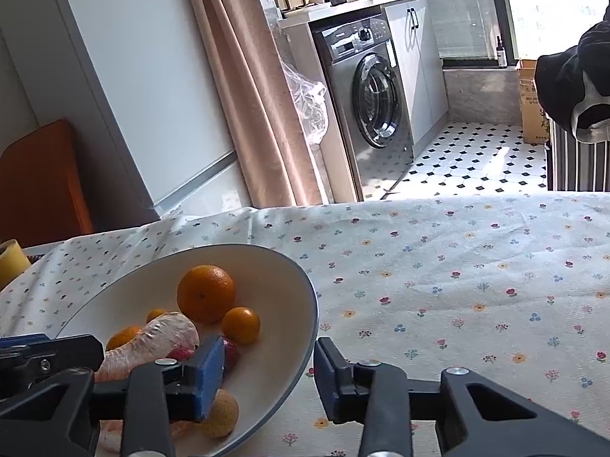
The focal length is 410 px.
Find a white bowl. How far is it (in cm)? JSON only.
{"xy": [275, 286], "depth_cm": 28.0}
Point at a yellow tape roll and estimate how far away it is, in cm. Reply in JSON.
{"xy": [8, 262], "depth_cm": 49.0}
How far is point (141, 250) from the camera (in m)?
0.46
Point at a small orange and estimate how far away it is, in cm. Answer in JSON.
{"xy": [205, 291], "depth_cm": 28.4}
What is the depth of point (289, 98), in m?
1.20
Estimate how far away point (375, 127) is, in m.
1.73
